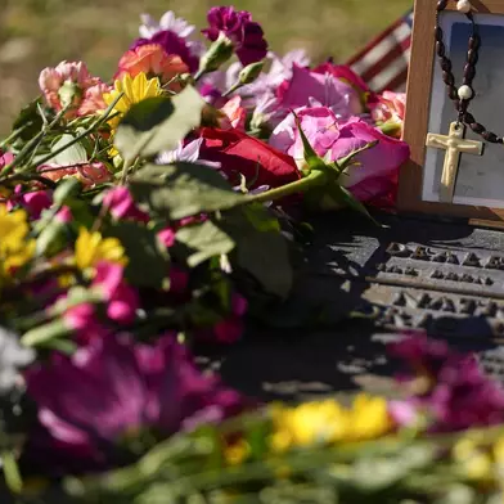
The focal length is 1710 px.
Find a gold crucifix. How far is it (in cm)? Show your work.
Position in the image: (451, 156)
Endpoints: (445, 202), (457, 122)
Apparent span = sqrt((457 - 445)^2 + (202 - 122)^2) = 81 px
True span: about 4.9 cm
Depth = focal length * true span / apparent span = 1710 * 4.9 / 81 = 103.4 cm
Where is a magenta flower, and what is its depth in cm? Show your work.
Position in the image: (120, 401)
Endpoints: (37, 417), (238, 394)
Apparent span = sqrt((238 - 37)^2 + (417 - 394)^2) = 202 px
True span: about 8.9 cm
Depth = focal length * true span / apparent span = 1710 * 8.9 / 202 = 75.3 cm
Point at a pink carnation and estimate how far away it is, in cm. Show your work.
Position in the image: (72, 89)
Endpoints: (39, 76), (106, 106)
Apparent span = sqrt((106 - 39)^2 + (106 - 76)^2) = 73 px
True span: about 4.8 cm
Depth = focal length * true span / apparent span = 1710 * 4.8 / 73 = 112.4 cm
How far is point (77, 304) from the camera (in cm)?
78.5
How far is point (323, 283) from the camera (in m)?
0.954
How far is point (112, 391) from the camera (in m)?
0.751
